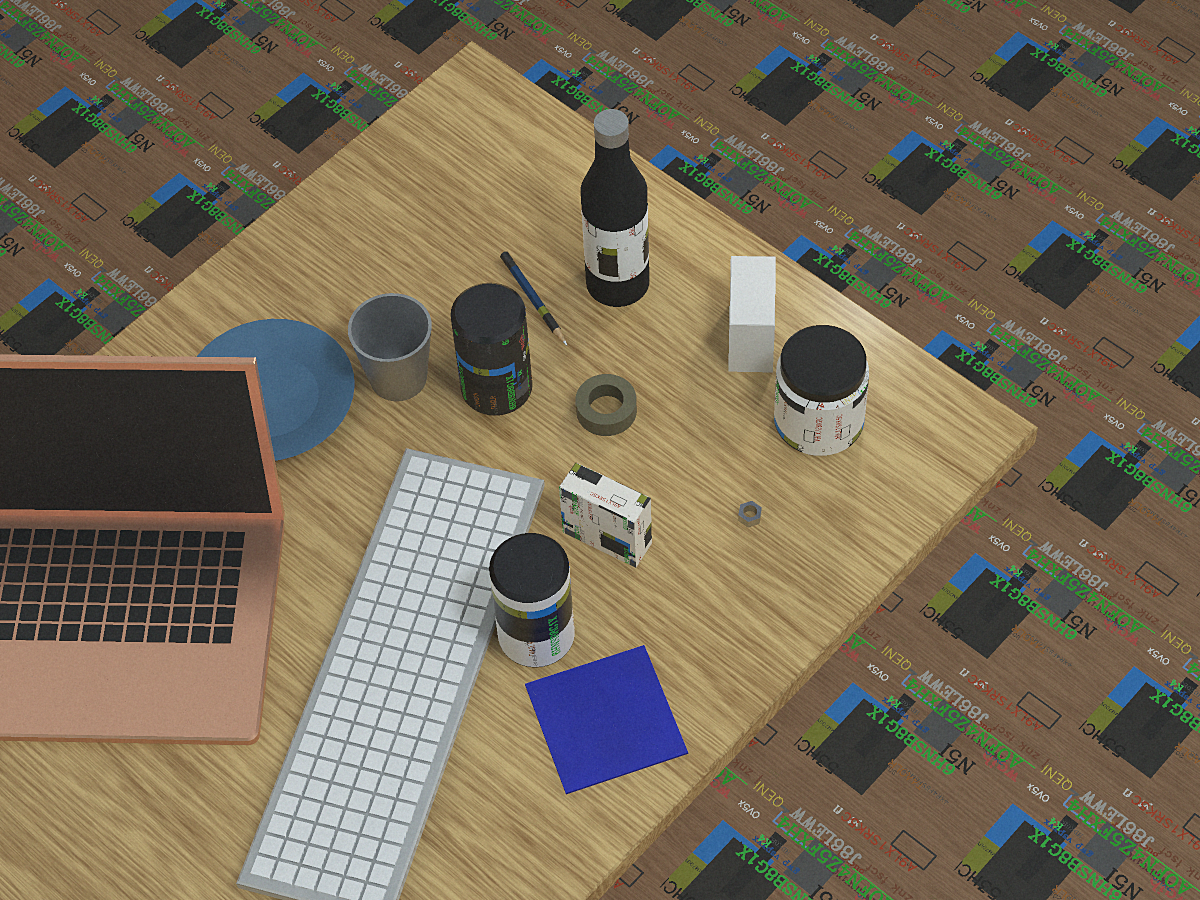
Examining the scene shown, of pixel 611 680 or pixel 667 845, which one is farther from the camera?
pixel 667 845

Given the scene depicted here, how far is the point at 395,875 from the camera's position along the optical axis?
204.3 cm

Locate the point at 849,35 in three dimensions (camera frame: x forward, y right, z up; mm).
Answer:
(3585, 355, 590)

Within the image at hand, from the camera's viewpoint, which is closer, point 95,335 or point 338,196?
point 338,196

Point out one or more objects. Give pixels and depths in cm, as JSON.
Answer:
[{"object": "pencil", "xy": [532, 295], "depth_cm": 235.8}, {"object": "box", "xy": [752, 314], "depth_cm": 225.6}]

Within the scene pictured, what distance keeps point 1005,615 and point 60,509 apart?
4.248 ft

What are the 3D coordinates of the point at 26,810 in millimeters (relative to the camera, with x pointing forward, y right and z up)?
(2099, -478, -300)

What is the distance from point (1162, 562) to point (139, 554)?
141.6 centimetres

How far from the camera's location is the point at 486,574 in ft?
7.18

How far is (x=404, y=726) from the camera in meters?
2.11

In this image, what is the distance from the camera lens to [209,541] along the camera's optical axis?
221.9cm

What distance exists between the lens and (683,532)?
7.298 feet

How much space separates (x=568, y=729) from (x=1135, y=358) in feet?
4.60

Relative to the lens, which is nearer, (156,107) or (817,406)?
(817,406)

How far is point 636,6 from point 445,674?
5.626 ft

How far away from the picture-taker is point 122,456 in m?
2.17

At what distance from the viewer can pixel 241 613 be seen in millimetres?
2180

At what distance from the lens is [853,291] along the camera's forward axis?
334.3cm
